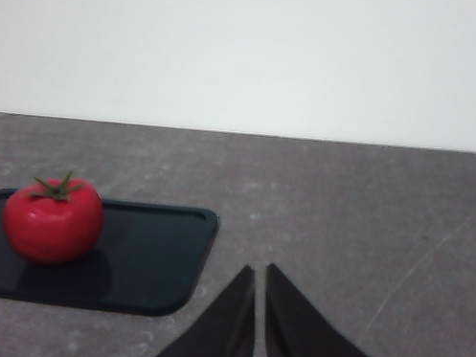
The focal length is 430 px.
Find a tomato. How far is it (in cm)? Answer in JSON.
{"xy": [53, 217], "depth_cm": 36.1}
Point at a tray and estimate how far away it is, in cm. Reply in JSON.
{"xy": [142, 268], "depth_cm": 39.1}
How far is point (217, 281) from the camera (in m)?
0.387
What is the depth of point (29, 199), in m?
0.367
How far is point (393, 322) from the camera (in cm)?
35.3
